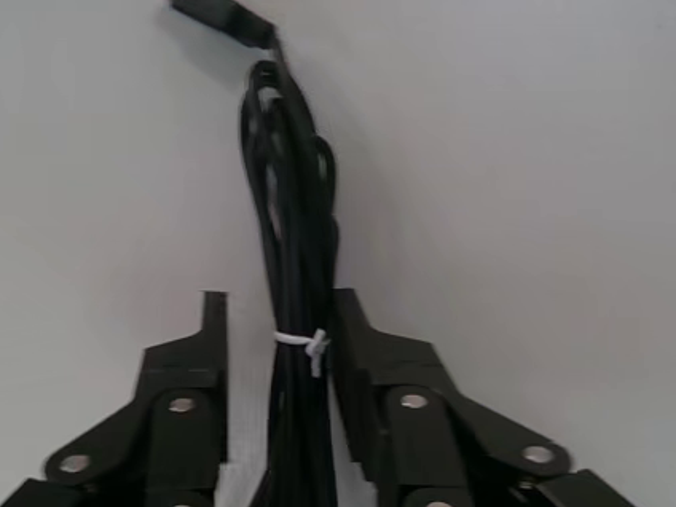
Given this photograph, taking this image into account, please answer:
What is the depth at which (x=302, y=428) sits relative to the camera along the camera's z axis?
164 mm

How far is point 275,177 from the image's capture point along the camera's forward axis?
0.163 metres

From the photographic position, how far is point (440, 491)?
0.319ft

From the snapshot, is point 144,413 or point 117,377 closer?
point 144,413

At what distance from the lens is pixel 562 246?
17.2 centimetres

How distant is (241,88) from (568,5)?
0.261 feet

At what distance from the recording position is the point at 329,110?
17.9 cm

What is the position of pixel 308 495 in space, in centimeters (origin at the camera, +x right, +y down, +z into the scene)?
(-0.7, 5.9, 16.7)

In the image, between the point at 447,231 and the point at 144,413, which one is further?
the point at 447,231

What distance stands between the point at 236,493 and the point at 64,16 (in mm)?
140

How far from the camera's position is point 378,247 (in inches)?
6.96

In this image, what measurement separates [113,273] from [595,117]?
12.6 centimetres

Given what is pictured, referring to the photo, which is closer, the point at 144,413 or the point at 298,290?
the point at 144,413

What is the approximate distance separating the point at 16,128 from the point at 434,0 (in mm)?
117

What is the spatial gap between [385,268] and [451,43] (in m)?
0.056

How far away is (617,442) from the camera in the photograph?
0.553 ft

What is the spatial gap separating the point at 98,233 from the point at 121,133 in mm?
28

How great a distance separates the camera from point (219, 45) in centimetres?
18.3

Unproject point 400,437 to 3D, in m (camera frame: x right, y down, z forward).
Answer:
(0.010, 0.029, 0.109)

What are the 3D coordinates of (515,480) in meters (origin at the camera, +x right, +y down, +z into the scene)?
(0.026, 0.034, 0.106)

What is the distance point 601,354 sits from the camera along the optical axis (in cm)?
17.0
